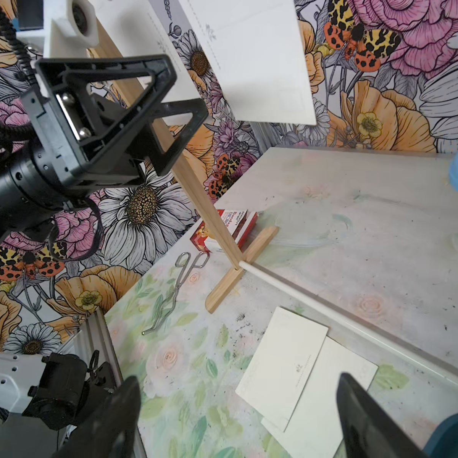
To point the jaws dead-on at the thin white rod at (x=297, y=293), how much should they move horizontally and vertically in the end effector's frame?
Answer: 9.7 cm right; 17.1 cm down
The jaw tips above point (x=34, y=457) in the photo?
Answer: yes
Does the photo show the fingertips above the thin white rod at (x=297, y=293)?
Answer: no
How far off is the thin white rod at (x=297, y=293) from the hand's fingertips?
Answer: 33.8 cm
